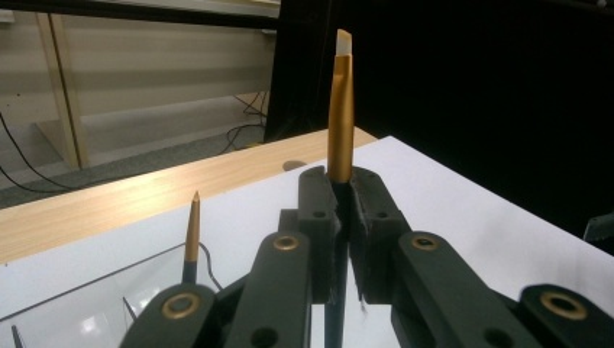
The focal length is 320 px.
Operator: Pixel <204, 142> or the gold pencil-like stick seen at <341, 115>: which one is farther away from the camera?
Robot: Pixel <204, 142> lies farther out.
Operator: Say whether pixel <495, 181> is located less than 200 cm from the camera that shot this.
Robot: yes
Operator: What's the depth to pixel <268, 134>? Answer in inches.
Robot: Depth: 61.0 in.
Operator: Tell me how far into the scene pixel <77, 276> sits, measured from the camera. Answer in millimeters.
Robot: That's 255 mm.
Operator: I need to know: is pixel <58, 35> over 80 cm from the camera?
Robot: yes
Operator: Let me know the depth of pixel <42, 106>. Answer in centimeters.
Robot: The camera is 113.5 cm from pixel <42, 106>.
